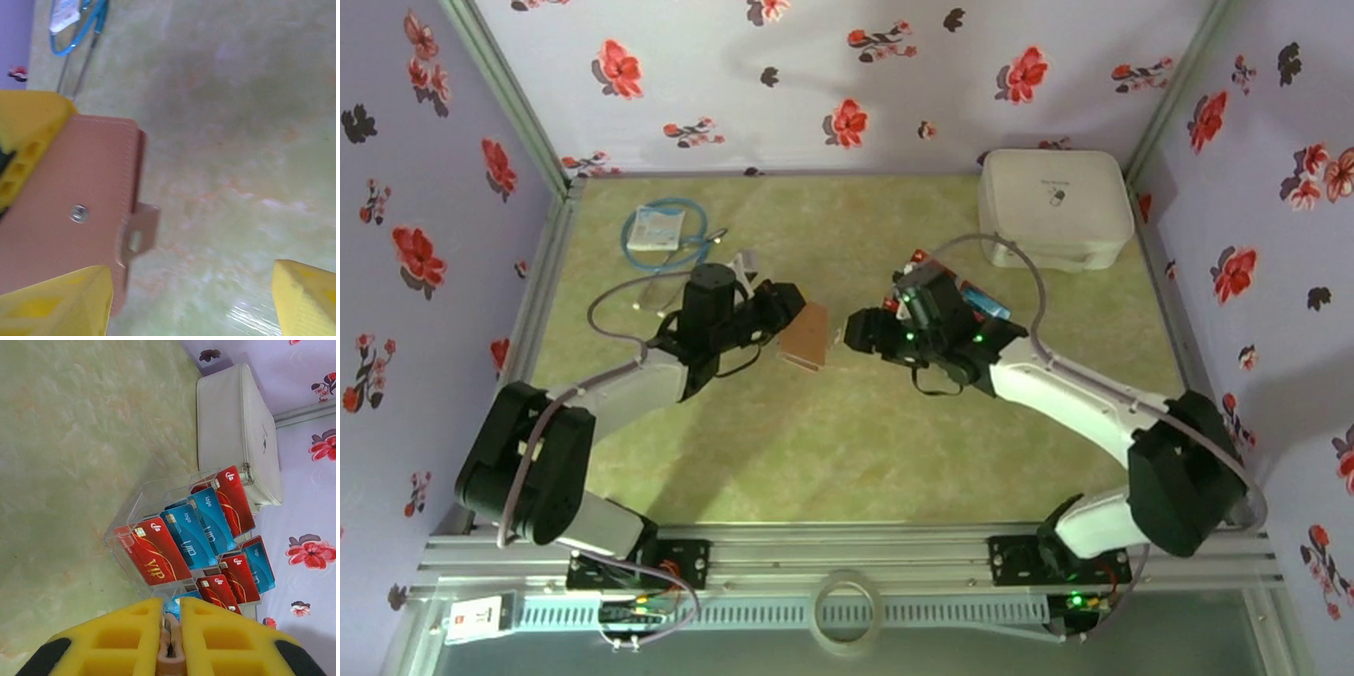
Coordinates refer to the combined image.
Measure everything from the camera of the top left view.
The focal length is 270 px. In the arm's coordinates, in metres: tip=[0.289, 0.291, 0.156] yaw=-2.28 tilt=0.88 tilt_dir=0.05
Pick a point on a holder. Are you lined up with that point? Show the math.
Holder: at (64, 225)
Where the gripper would land, going straight down: (313, 238)
Error right in the image ≈ -0.080 m
Error up in the image ≈ 0.015 m
Image right, in the arm's axes = (cos(yaw), sin(yaw)) = (cos(-2.28), sin(-2.28)) = (-0.651, -0.759)
Image up, in the arm's axes = (-sin(yaw), cos(yaw)) = (0.759, -0.651)
Move = error right × image right + error up × image up = -0.080 × (-0.651, -0.759) + 0.015 × (0.759, -0.651) = (0.063, 0.051) m
Goal = tip + move = (0.289, 0.291) + (0.063, 0.051) = (0.352, 0.342) m
Length of the move = √(0.063² + 0.051²) = 0.081 m
Lined up (within 0.02 m)? 0.081 ≥ 0.02, so no
